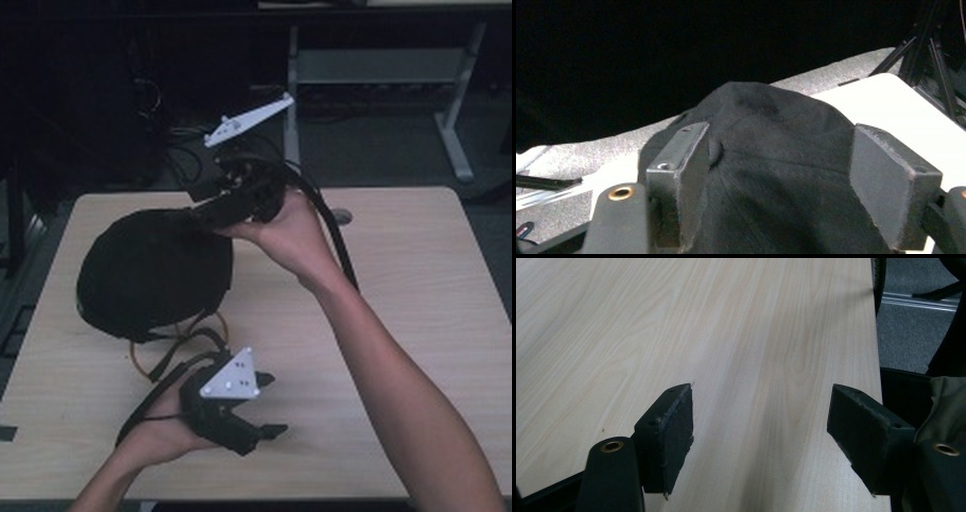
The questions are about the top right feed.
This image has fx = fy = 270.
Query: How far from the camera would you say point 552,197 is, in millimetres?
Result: approximately 1227 mm
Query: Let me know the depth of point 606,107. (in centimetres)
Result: approximately 111.7 cm
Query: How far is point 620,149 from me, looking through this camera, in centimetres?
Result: approximately 136.1 cm
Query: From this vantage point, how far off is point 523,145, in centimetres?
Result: approximately 118.5 cm
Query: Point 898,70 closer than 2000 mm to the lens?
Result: yes
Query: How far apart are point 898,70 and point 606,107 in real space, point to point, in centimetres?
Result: approximately 142.0 cm
